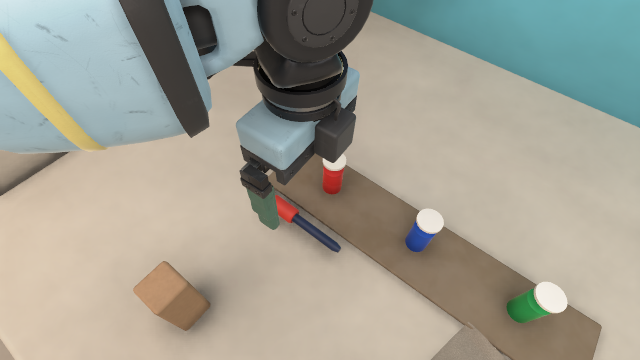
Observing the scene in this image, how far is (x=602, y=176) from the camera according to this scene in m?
0.667

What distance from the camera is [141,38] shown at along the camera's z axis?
0.131 metres

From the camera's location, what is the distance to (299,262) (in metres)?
0.555

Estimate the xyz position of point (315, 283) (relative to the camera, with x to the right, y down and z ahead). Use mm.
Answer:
(-7, 167, 536)

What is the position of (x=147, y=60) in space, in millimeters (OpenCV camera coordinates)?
(-73, -51, 141)

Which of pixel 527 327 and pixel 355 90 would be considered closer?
pixel 355 90

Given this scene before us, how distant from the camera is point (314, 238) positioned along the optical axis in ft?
1.899

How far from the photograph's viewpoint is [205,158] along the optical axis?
66.8 cm

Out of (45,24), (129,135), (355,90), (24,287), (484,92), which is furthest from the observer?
(484,92)

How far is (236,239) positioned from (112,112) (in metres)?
0.443

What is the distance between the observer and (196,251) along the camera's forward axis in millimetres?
561

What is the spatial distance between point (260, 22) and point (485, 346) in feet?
1.727

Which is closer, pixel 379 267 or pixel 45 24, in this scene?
pixel 45 24

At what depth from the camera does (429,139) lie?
0.710 meters

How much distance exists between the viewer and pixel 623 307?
0.527m

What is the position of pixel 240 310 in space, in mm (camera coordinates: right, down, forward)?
(-122, 200, 511)

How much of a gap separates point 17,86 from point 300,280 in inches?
18.14

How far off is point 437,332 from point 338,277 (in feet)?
0.550

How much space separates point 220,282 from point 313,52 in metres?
0.440

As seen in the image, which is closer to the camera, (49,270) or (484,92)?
(49,270)

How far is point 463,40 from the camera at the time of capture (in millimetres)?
983

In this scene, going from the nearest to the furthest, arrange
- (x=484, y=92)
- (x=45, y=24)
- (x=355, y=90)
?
(x=45, y=24) → (x=355, y=90) → (x=484, y=92)

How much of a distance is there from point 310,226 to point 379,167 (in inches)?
7.99
